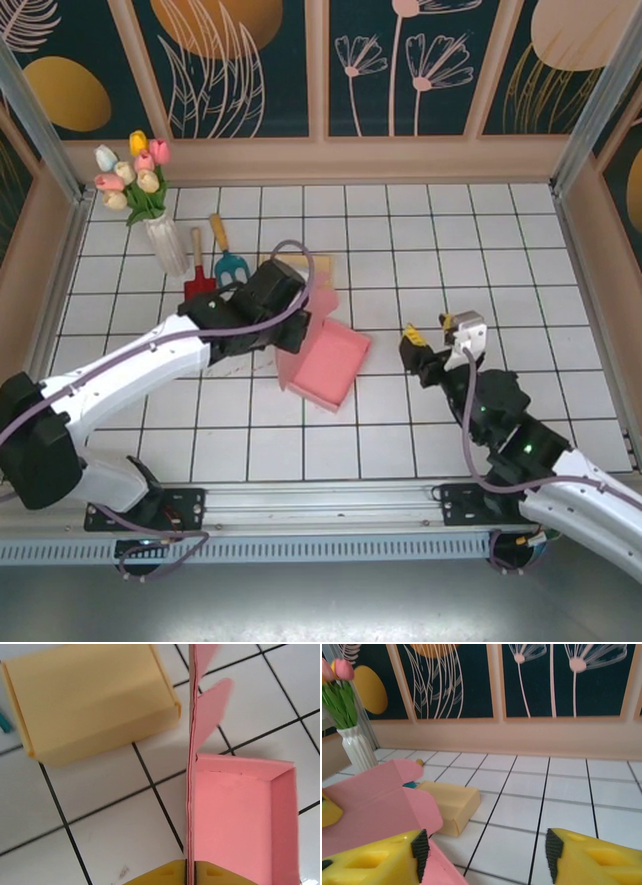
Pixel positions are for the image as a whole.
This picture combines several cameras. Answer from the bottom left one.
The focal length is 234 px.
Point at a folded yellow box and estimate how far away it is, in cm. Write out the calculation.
Position in the image: (89, 697)
Edge pixels: (14, 718), (163, 671)
Size in pixels = sqrt((163 - 14)^2 + (718 - 671)^2) = 156 px
Physical size ≈ 14.8 cm
Distance from the camera = focal length * physical size / size in pixels = 234 * 14.8 / 156 = 22.2 cm
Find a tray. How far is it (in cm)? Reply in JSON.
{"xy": [248, 822], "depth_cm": 25.7}
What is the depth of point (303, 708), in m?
0.293
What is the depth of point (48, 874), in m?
0.234
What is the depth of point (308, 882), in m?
0.255
